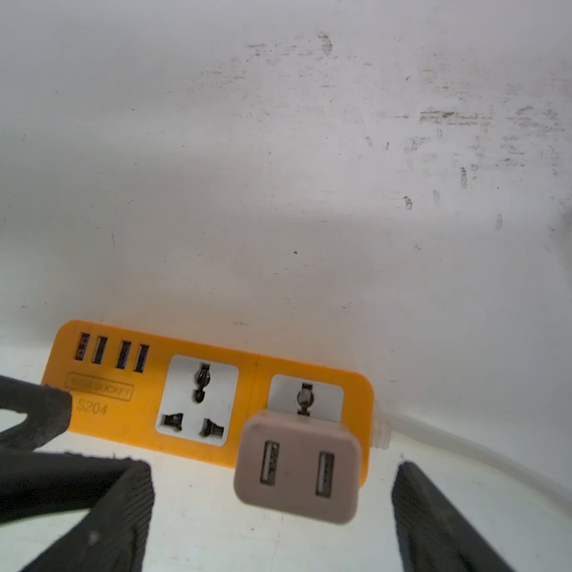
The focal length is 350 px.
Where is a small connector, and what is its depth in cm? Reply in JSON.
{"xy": [299, 467], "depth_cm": 11.5}
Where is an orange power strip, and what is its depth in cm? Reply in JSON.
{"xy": [165, 394], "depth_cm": 16.5}
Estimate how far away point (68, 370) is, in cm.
17.0
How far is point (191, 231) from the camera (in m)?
0.221
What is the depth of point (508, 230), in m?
0.212
